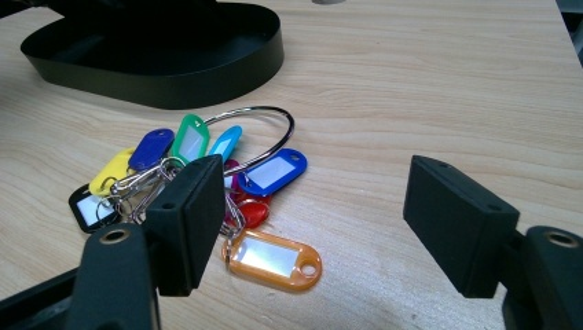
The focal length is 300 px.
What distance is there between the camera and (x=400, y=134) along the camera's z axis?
193 mm

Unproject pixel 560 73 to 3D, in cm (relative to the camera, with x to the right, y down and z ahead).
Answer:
(20.3, -6.9, 22.3)

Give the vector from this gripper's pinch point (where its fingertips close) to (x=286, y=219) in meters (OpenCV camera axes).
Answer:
(-0.011, 0.022, 0.043)

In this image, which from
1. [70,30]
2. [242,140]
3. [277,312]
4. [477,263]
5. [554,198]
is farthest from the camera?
[70,30]

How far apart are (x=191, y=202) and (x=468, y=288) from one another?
0.069 metres

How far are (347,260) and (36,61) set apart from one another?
0.337 metres

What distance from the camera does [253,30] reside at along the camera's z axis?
327 mm

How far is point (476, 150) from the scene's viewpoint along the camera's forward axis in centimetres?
17.6

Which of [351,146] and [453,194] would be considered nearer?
[453,194]

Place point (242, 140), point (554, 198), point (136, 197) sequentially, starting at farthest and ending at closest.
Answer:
point (242, 140), point (136, 197), point (554, 198)

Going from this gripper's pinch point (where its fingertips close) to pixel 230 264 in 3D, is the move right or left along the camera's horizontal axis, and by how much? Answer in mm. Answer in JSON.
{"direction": "left", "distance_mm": 37}

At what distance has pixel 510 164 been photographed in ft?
0.545

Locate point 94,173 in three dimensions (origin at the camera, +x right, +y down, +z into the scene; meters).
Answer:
(-0.130, 0.006, 0.197)

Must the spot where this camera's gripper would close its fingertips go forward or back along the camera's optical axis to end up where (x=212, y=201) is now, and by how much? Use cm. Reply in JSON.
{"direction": "back", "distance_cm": 2.5}

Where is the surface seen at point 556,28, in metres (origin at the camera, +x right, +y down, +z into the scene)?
(0.246, -0.127, 0.276)

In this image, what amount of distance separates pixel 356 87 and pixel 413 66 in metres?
0.057

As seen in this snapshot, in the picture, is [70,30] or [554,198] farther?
[70,30]

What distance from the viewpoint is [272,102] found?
23.5 centimetres

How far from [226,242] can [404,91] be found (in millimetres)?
172

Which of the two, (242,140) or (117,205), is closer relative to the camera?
(117,205)

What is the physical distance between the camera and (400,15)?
333 mm

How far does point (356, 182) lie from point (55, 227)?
0.172m

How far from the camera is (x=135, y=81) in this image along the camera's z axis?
0.233 metres

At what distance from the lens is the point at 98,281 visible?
52 millimetres

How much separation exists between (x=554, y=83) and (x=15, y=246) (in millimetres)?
361

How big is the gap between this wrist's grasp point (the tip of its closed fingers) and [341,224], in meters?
0.047

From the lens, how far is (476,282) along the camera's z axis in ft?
0.231
